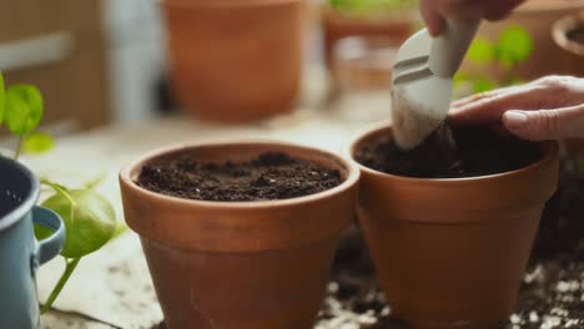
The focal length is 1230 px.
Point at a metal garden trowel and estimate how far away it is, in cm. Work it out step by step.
Location: (427, 81)
Edge pixels: (399, 146), (452, 21)
Size in pixels = √((452 − 399)² + (146 − 21)²) = 136 px
Actual size ≈ 8.2 cm
Distance from the camera = focal length × actual size / size in pixels = 1230 × 8.2 / 136 = 74.2 cm
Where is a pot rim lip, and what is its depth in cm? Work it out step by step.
Location: (238, 203)
Edge pixels: (119, 176), (358, 176)
Size in pixels = 358 − 119 = 239 px
Actual size ≈ 14.2 cm
Distance from the camera = focal length × actual size / size in pixels = 1230 × 14.2 / 239 = 73.1 cm
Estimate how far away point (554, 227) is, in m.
0.88
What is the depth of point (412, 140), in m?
0.77
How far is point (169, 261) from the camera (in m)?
0.70
